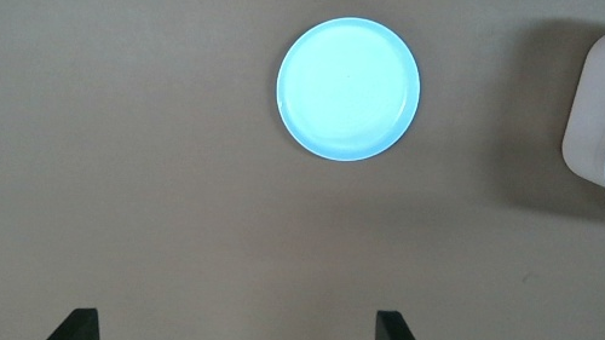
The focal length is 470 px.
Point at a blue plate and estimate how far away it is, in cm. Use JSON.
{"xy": [347, 87], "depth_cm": 62.3}
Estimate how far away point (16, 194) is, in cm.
67.7
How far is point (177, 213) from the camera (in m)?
0.671
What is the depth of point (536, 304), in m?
0.672
